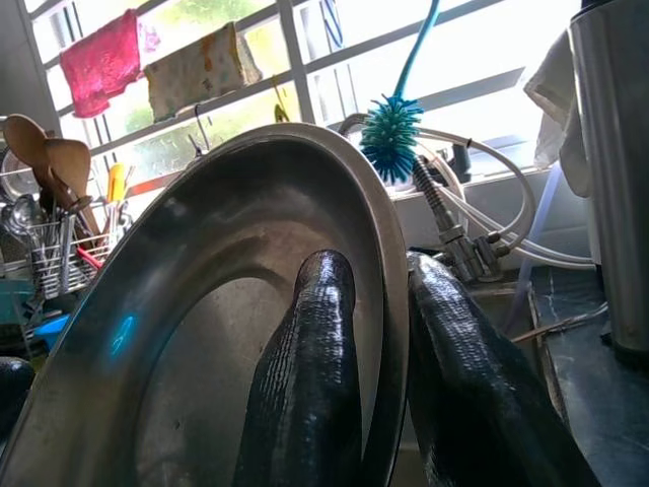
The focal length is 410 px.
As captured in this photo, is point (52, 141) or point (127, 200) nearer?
point (52, 141)

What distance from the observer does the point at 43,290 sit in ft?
2.314

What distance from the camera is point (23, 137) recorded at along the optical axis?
650 mm

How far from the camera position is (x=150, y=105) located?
0.761 meters

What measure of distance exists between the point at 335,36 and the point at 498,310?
1.535ft

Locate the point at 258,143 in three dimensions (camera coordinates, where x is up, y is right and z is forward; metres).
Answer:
(0.039, -0.029, 0.168)

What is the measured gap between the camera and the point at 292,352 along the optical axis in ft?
0.212

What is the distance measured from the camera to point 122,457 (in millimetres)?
183

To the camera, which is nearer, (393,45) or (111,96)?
(393,45)

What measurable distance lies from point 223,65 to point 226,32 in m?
0.052

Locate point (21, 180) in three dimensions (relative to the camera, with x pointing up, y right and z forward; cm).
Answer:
(10.0, -54.6, 71.1)

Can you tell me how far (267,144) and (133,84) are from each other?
758 mm

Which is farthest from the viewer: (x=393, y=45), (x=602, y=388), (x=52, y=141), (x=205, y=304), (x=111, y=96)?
(x=111, y=96)

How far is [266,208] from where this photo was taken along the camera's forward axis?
0.187m

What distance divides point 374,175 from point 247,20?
66.7 cm

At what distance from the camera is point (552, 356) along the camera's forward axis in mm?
311

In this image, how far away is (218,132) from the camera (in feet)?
2.432

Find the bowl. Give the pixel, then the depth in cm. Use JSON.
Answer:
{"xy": [234, 335], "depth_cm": 17.2}
